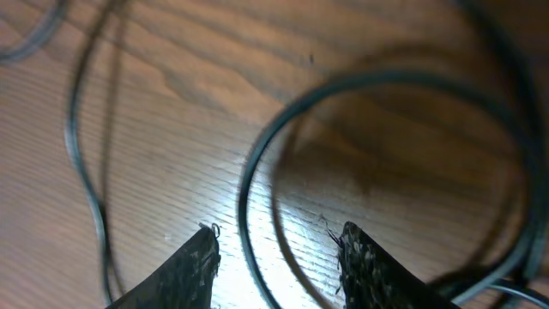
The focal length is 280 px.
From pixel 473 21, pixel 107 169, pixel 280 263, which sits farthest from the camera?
pixel 107 169

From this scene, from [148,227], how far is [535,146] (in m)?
0.179

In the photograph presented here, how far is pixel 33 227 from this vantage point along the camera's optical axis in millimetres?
175

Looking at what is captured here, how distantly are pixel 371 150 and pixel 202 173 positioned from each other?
0.266 ft

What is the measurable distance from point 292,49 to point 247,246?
0.314ft

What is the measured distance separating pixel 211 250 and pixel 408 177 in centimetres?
8.4

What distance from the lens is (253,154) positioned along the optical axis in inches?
5.20

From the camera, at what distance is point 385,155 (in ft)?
0.385

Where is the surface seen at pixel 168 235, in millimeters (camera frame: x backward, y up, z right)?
(-149, -44, -56)

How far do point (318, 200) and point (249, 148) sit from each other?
0.132ft

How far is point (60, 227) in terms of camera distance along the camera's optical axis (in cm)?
16.9

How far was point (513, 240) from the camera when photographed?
10.8cm

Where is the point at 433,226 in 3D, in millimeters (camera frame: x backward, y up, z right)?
(-115, -30, 67)

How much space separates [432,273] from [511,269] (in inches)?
1.11

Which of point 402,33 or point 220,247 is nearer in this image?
point 402,33

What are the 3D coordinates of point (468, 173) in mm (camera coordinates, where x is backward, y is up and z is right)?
(-110, -8, 78)

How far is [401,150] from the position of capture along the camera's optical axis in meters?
0.115

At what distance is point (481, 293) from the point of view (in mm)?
113

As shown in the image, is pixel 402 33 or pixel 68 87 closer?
pixel 402 33

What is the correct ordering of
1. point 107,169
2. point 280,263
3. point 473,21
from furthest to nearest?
1. point 107,169
2. point 280,263
3. point 473,21

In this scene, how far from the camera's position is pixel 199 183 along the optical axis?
141 millimetres

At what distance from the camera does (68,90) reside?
15.7 centimetres

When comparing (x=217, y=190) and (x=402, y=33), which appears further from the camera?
(x=217, y=190)
